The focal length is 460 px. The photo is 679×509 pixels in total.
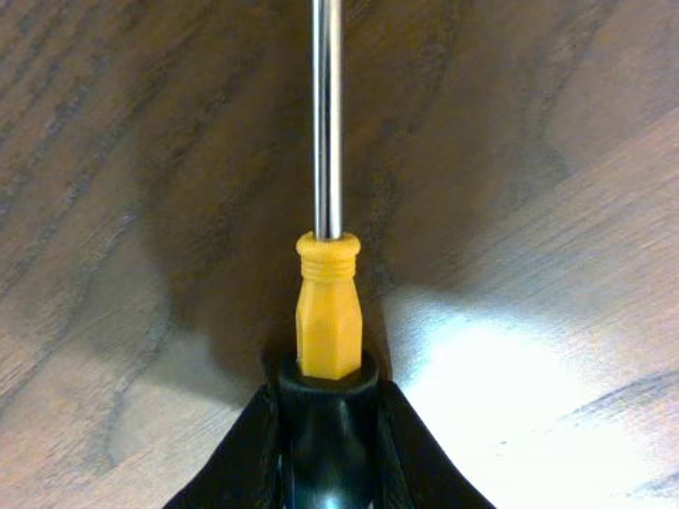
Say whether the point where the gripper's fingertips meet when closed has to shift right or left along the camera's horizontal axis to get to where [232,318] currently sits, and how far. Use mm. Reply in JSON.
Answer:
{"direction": "left", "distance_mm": 17}

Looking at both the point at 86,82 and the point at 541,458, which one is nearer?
the point at 86,82

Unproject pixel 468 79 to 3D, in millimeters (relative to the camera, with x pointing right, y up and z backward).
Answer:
(21, 28, -75)

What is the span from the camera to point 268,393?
0.284 feet

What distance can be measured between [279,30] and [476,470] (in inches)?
3.80

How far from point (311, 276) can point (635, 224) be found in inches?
2.28

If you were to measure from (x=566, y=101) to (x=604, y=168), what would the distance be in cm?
1.4

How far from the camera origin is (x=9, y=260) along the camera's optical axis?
0.086m

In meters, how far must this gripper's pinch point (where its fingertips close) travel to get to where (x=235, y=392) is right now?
0.019

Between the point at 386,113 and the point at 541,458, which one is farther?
the point at 541,458

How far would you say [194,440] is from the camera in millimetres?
100

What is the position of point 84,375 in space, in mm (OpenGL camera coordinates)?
(-54, -26, -94)

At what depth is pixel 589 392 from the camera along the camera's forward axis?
9.4 centimetres

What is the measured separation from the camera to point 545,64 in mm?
74

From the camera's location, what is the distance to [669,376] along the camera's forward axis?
0.306ft

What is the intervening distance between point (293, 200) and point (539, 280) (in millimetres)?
48

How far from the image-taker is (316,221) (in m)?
0.080

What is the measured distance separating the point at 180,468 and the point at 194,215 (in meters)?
0.060

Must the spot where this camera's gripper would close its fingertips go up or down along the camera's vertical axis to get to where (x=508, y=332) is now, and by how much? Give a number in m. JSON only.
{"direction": "up", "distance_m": 0.019}

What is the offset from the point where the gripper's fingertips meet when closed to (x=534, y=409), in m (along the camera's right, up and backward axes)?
(0.044, 0.002, -0.001)

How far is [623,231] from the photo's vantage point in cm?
8.3

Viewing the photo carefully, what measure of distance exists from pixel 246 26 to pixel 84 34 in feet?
0.088

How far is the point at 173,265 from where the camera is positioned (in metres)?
0.086

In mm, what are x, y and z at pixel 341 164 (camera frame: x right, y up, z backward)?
(0, 15, -79)
